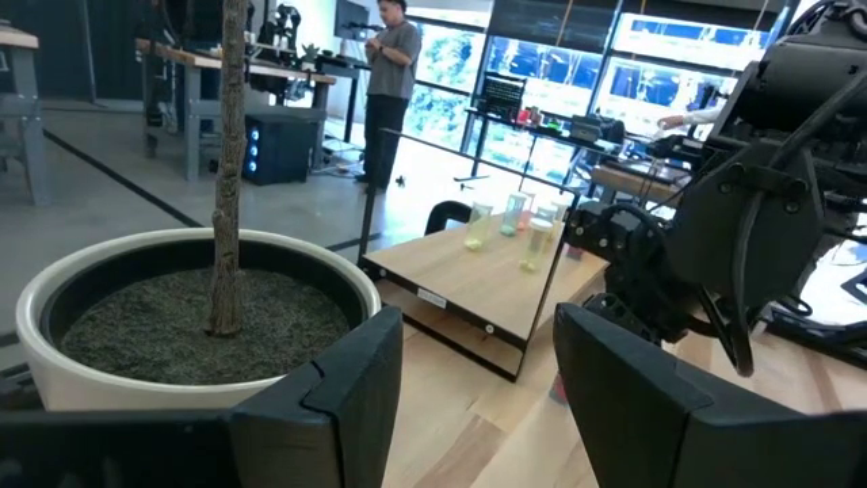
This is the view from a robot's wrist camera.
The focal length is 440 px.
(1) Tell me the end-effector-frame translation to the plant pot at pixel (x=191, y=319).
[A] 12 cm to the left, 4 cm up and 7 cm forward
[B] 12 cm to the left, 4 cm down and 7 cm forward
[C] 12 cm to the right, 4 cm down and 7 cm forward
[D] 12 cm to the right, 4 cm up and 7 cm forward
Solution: [B] 12 cm to the left, 4 cm down and 7 cm forward
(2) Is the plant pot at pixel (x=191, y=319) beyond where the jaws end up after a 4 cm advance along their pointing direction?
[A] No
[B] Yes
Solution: [B] Yes
